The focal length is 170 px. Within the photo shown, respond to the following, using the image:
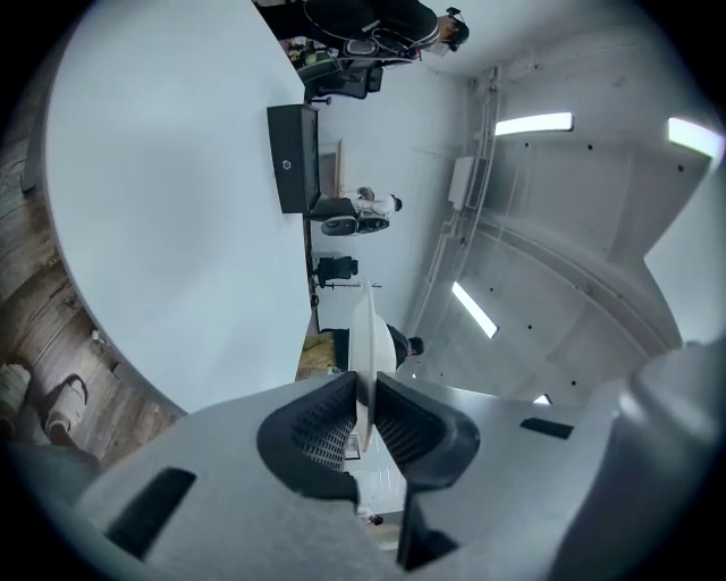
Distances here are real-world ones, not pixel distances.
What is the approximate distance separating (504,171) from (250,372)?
3.78 metres

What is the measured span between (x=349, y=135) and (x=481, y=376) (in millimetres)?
5309

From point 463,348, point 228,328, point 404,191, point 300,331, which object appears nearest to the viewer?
point 228,328

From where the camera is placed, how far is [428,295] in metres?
3.75

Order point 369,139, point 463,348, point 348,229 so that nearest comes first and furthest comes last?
1. point 348,229
2. point 369,139
3. point 463,348

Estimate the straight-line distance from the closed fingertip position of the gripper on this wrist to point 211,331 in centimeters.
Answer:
20.8

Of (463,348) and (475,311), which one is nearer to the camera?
(475,311)

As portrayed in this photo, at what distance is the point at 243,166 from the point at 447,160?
388.0 cm

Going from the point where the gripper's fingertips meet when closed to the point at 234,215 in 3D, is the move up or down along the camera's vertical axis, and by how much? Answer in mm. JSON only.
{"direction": "up", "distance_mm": 162}

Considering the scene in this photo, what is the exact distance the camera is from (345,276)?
3.57 metres

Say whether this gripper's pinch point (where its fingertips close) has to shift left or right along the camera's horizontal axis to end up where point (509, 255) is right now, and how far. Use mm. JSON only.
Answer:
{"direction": "right", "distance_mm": 2479}

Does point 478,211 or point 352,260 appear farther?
point 352,260

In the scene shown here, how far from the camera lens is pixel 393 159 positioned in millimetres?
2711

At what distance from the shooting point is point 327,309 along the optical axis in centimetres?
446.9

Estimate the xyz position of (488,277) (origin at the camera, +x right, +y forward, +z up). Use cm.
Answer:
(243.1, 291.0, 23.1)

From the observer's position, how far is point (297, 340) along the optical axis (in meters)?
0.58

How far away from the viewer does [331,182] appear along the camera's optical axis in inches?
112.64

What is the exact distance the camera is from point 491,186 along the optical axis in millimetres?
2404

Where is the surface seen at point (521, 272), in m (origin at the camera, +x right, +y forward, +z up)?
(2.519, 2.164, 0.262)

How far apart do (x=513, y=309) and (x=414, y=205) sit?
8.726 feet

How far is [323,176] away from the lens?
2804 mm

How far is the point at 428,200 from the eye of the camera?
315.1cm

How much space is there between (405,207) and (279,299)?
3449 mm

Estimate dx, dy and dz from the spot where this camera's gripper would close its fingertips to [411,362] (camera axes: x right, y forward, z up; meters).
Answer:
(1.470, 4.869, -2.227)

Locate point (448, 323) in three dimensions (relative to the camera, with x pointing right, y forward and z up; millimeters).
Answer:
(2293, 4297, -938)

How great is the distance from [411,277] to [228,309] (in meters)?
4.16
